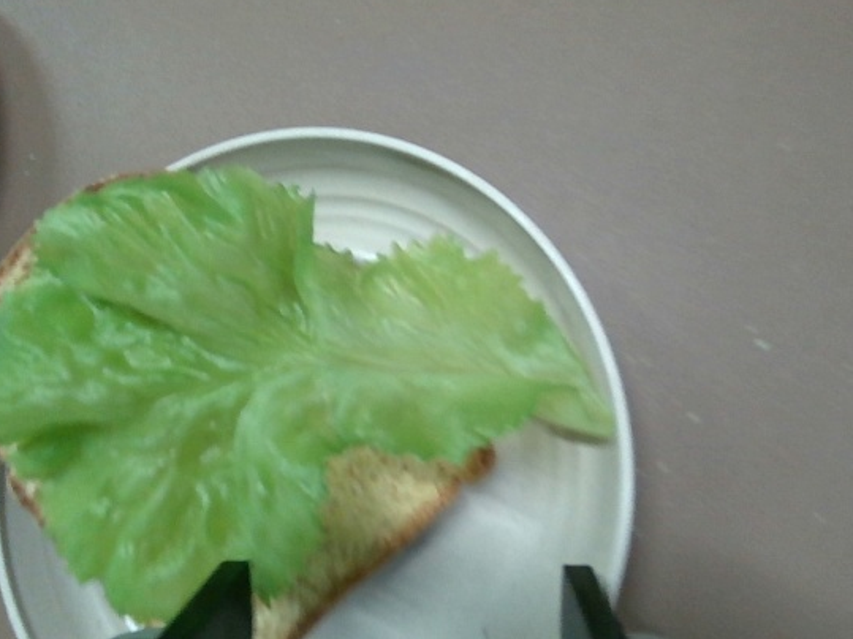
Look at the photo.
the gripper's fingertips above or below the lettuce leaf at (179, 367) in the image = below
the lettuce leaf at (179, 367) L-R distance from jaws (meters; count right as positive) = -0.053
